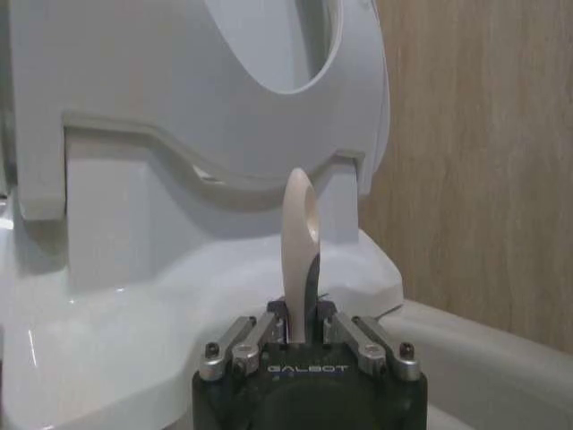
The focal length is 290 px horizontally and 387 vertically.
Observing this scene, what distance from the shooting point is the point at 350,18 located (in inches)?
13.90

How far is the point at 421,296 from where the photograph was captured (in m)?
0.713

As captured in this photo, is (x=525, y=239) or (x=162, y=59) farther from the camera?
(x=525, y=239)

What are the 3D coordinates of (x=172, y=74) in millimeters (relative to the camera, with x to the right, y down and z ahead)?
(-83, -76, 208)

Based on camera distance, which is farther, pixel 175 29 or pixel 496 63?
pixel 496 63

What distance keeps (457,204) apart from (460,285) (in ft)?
0.446

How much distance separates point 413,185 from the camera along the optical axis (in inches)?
28.53

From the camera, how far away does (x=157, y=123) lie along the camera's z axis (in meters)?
0.209

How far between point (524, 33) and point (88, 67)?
28.51 inches

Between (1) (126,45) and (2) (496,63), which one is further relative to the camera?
(2) (496,63)

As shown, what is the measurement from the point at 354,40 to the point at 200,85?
206 mm

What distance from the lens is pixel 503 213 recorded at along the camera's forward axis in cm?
58.9

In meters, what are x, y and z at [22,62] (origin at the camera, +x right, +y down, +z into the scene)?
(-0.144, -0.063, 0.158)

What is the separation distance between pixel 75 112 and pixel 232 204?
0.450 feet

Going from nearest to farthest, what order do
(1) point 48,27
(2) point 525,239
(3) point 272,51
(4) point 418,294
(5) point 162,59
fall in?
(1) point 48,27 → (5) point 162,59 → (3) point 272,51 → (2) point 525,239 → (4) point 418,294

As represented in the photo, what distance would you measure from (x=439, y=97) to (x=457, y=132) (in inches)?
3.10

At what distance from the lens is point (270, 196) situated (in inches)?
12.41

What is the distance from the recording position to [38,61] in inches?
6.36

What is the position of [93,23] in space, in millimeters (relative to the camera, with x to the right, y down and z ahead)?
(-115, -86, 172)

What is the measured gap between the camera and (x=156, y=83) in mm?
202

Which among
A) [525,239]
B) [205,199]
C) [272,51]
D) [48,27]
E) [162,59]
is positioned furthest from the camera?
[525,239]

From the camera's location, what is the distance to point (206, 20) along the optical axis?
0.213 metres

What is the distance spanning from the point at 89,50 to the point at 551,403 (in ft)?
1.291
